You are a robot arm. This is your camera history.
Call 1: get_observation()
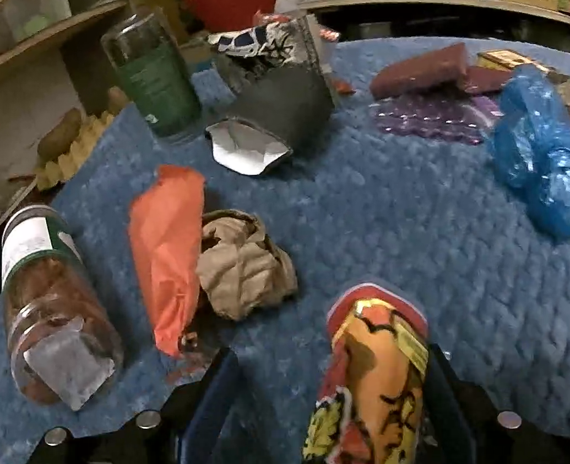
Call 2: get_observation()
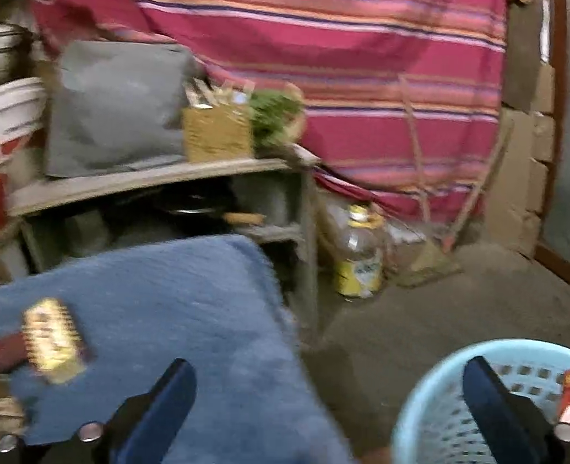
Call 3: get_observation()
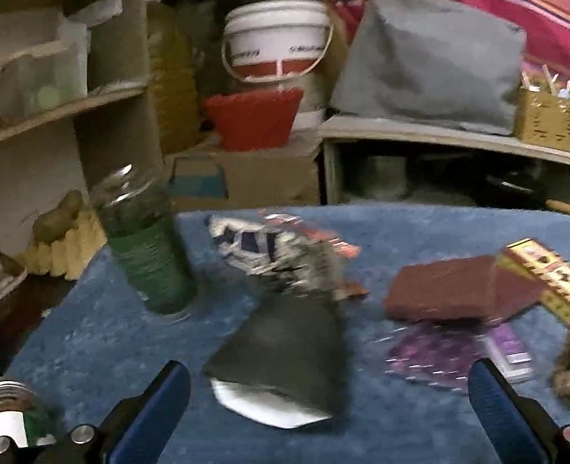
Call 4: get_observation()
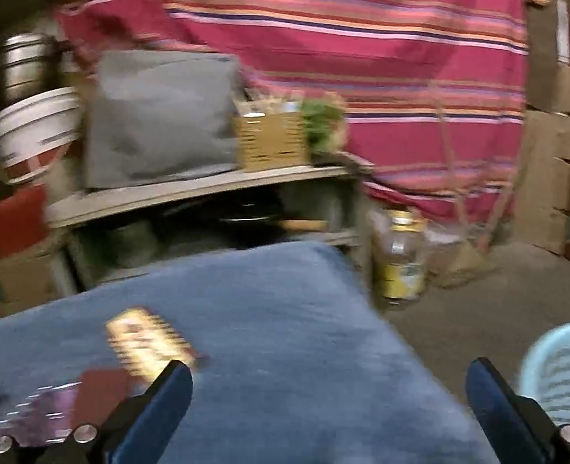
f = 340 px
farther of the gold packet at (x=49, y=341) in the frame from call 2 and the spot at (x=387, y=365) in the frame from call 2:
spot at (x=387, y=365) in the frame from call 2
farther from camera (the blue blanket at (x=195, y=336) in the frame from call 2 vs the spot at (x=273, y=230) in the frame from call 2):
spot at (x=273, y=230) in the frame from call 2
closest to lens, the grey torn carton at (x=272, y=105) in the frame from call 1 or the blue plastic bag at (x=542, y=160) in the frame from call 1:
blue plastic bag
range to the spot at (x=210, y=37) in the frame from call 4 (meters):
0.954
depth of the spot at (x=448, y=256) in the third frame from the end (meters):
1.360
